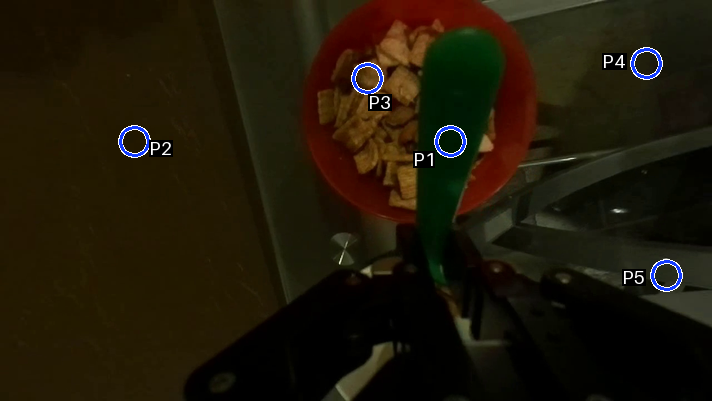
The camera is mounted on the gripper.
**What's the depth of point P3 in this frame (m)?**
Roughly 0.235 metres from the viewpoint.

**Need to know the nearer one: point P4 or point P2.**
Point P2 is the nearer one.

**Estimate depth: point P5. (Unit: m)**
It's about 0.441 metres away.

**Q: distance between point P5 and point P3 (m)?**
approx 0.415 metres

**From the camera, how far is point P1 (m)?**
Looks like 0.122 metres.

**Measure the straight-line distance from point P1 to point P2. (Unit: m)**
Close to 0.238 metres.

